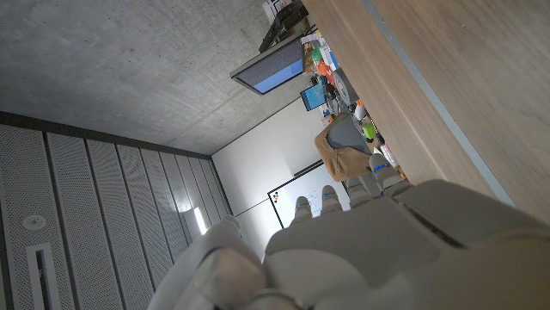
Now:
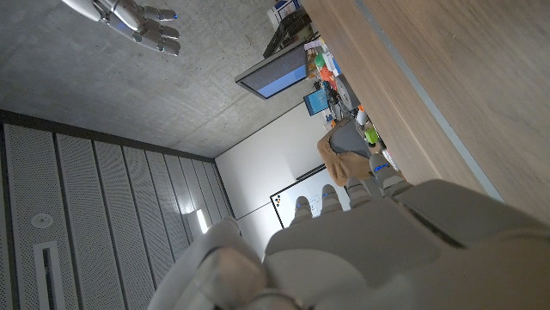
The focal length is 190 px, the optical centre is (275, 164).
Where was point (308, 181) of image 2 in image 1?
[305, 177]
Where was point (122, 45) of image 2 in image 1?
[113, 39]
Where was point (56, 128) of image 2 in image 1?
[46, 127]
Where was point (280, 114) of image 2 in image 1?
[277, 110]
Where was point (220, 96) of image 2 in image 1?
[215, 91]
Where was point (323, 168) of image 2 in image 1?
[321, 164]
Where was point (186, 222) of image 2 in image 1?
[184, 220]
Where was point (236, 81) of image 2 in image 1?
[232, 76]
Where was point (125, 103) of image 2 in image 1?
[118, 100]
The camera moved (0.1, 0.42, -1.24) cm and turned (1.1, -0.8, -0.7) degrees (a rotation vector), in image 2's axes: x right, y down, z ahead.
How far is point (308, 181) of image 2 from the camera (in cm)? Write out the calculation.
In image 1: (305, 177)
Lens distortion: small
With the camera's turn undone = (305, 177) rotated by (-1.1, 0.8, 0.7) degrees = (308, 181)
Parallax in x = 308 - 308 = 0 px, too small to triangulate
Estimated depth ≈ 205.4 cm
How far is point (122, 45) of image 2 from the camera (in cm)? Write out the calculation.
In image 1: (113, 39)
Lens distortion: small, but non-square pixels can throw off triangulation
Estimated depth ≈ 101.7 cm
